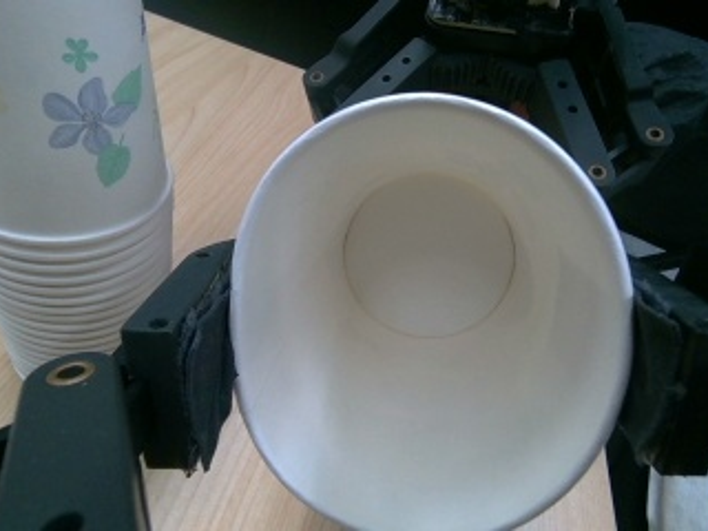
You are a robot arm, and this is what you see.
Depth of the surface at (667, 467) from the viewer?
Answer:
7.5 centimetres
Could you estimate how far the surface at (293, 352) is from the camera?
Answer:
10.0 centimetres
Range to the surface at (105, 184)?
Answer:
15.1 centimetres
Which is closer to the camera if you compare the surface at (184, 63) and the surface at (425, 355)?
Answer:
the surface at (425, 355)
